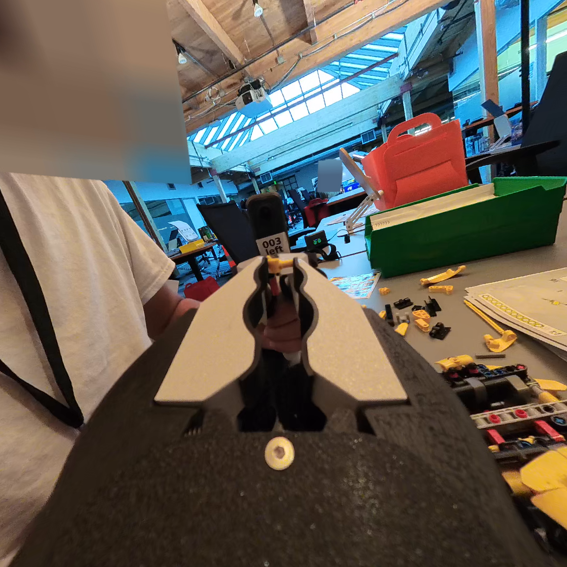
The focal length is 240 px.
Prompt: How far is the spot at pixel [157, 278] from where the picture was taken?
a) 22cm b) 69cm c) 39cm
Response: c

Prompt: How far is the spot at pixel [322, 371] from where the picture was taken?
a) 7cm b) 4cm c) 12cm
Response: a

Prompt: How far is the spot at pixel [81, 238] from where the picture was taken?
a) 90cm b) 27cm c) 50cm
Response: b

